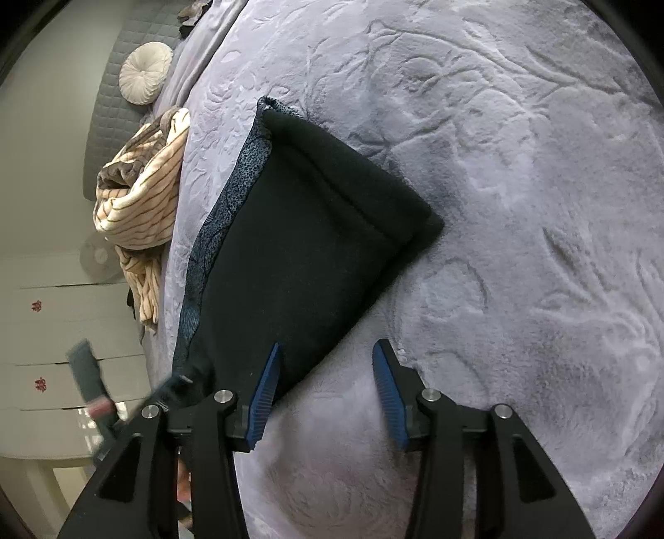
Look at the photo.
I'm wondering how far pixel 308,116 is from pixel 294,406. Use m. Answer in JSON.
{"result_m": 0.175}

Answer this for the image: pixel 308,116 closer to the camera than pixel 500,166? Answer in JSON.
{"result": false}

Estimate depth: pixel 197,202. Use m. Answer in JSON.
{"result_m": 0.223}

what is distance of pixel 411,220 to the camera
Use m. Answer in JSON.
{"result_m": 0.087}

Checking: how far is pixel 294,406 from my camera right now? Use m. Answer in JSON.
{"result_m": 0.136}

